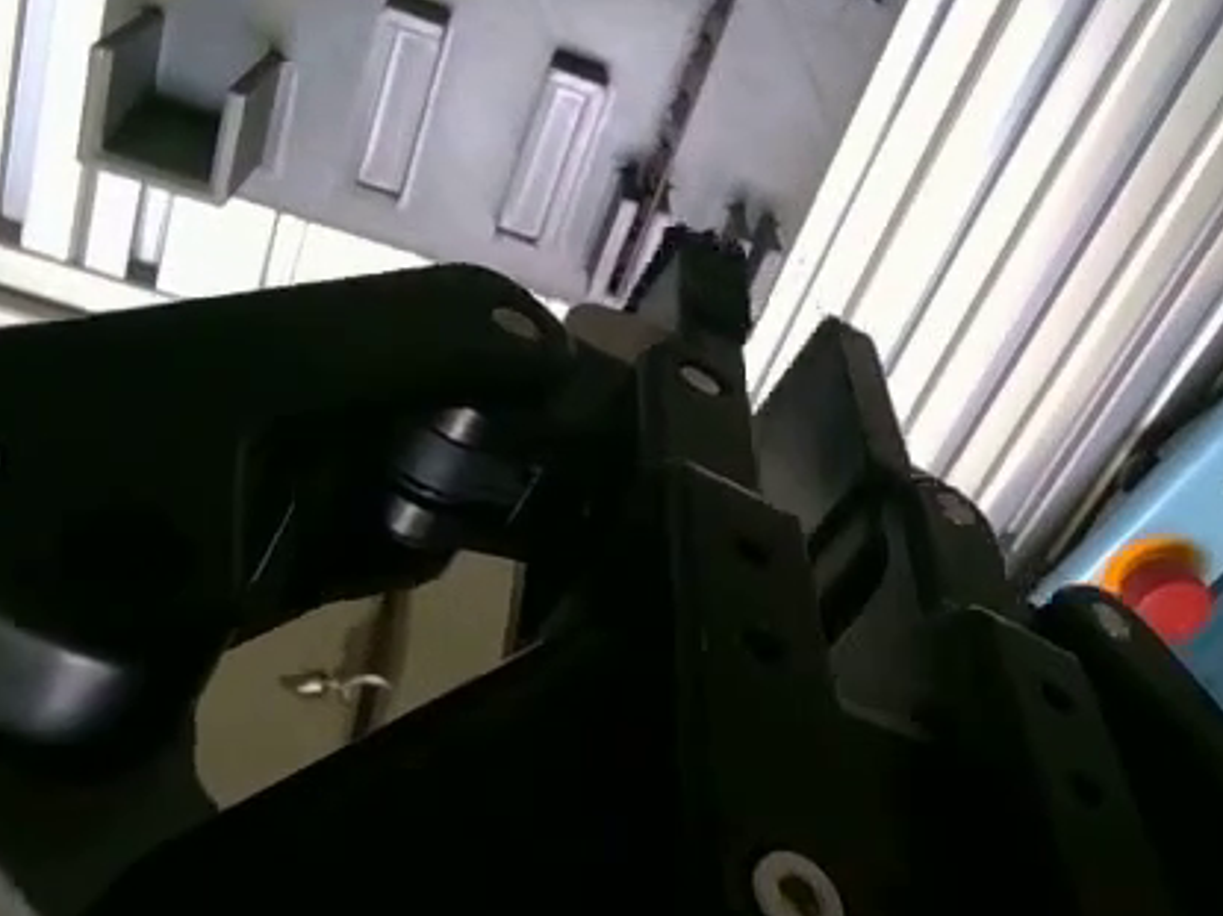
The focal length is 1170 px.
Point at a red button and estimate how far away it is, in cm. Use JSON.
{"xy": [1165, 590], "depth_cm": 38.7}
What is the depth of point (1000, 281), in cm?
39.0
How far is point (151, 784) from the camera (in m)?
0.070
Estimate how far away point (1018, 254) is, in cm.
38.5
